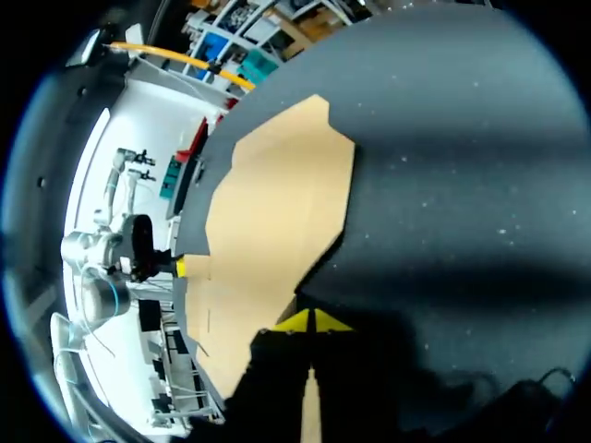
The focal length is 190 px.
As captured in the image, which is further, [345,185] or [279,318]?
[279,318]

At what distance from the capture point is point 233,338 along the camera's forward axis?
0.633ft

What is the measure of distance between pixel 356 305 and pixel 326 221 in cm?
5.6

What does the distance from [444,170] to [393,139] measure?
1.55 inches

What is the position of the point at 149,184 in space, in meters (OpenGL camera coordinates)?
(-2.434, 0.807, -2.107)

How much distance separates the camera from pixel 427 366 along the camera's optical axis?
6.7 cm

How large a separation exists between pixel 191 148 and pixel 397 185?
1.368 m

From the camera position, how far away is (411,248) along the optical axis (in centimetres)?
8.8

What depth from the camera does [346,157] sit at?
0.122m

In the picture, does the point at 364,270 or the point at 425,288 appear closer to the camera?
the point at 425,288

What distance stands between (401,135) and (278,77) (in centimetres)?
31.4

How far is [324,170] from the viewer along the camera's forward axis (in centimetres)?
13.5

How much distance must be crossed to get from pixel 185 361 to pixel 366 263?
163.64 inches

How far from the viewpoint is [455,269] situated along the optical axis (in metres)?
0.070

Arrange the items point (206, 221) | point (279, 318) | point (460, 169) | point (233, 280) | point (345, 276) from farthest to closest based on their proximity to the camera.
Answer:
1. point (206, 221)
2. point (233, 280)
3. point (279, 318)
4. point (345, 276)
5. point (460, 169)

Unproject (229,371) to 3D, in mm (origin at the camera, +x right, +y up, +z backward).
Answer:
(-104, -175, -192)

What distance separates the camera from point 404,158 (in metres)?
0.097

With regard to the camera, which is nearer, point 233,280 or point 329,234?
point 329,234

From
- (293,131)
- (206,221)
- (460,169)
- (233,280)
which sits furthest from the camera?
(206,221)

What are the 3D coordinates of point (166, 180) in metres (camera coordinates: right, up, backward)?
(-1.505, 0.599, -1.571)

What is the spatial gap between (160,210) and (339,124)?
3176 mm

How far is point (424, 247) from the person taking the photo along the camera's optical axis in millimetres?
83

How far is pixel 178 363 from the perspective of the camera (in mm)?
2441
